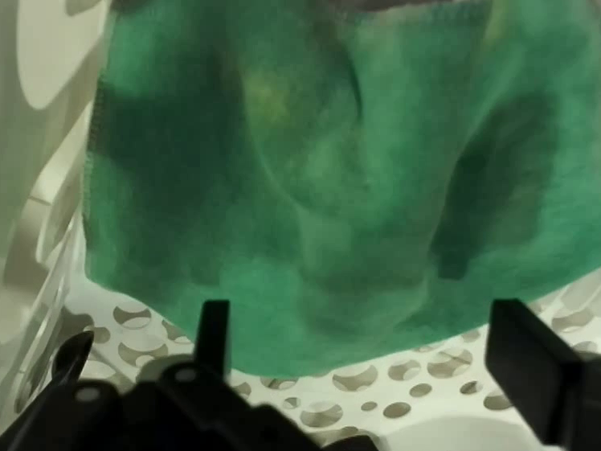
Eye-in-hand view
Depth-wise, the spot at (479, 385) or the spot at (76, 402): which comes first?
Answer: the spot at (76, 402)
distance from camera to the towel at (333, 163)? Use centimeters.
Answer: about 18.6 cm
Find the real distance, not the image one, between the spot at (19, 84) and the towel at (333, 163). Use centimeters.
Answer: about 9.6 cm
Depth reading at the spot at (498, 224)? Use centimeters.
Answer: about 20.0 cm
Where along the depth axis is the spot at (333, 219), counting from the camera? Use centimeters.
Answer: about 19.0 cm
